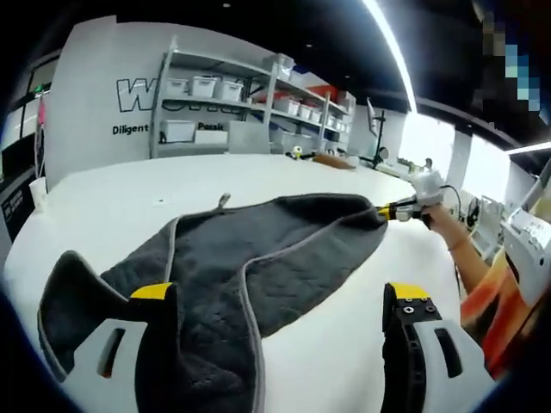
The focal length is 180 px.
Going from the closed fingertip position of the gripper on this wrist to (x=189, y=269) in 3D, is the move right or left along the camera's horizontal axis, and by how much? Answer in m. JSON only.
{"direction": "left", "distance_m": 0.105}

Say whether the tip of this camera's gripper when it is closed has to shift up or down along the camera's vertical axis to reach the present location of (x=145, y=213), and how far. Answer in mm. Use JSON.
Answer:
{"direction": "up", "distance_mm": 35}

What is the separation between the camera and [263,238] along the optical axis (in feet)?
0.95

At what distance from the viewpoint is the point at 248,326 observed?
0.13 meters

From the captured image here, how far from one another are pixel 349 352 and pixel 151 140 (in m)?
2.74

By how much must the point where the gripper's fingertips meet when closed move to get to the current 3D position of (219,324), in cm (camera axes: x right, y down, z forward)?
(-4.7, 5.0, 0.0)

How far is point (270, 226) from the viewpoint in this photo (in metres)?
0.33

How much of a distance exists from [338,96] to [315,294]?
539.6 centimetres

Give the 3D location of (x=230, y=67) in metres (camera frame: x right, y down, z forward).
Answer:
(-0.668, -1.893, 1.897)

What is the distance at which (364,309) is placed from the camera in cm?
18.0

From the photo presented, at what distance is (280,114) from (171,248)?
2.90 m

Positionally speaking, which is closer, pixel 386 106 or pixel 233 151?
pixel 233 151

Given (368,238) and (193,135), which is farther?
(193,135)

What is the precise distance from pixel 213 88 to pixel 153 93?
87.2cm

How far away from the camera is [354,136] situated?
17.024 ft

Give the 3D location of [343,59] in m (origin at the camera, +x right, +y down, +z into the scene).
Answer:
(1.307, -2.952, 2.623)

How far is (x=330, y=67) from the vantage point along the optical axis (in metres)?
3.11

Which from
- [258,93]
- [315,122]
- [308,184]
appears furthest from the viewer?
[315,122]

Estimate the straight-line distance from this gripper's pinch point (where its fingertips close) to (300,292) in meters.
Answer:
0.09

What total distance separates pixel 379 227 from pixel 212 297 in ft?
1.21

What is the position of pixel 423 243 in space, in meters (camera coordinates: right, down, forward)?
(0.372, 0.096, 0.355)

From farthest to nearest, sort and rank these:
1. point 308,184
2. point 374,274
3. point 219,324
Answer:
point 308,184 > point 374,274 > point 219,324

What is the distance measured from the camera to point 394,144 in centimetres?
457.6

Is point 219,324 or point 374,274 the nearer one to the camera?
point 219,324

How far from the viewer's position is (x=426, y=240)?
372 millimetres

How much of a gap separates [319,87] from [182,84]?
11.472ft

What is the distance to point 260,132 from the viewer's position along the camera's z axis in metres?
1.98
